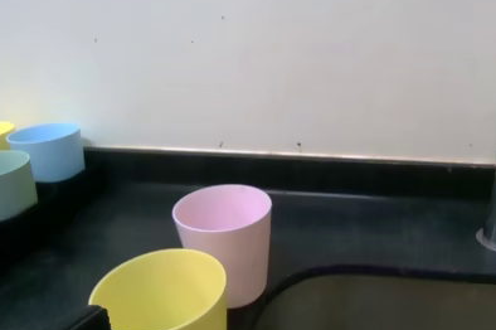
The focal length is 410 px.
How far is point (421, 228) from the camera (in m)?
0.439
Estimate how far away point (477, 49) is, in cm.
42.8
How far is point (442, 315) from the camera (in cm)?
38.5
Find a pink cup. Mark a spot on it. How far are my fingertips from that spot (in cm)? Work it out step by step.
Where the fingertips would meet: pixel (311, 319), depth ≈ 9.9 cm
Pink cup: pixel (220, 214), depth ≈ 35.4 cm
Ahead = object depth - fingertip depth = 35.4 - 9.9 = 25.5 cm
Right of the fingertips ≈ -7.7 cm
Down from the fingertips ≈ -1.2 cm
Total distance = sqrt(ahead^2 + right^2 + down^2) = sqrt(25.5^2 + (-7.7)^2 + (-1.2)^2) = 26.7 cm
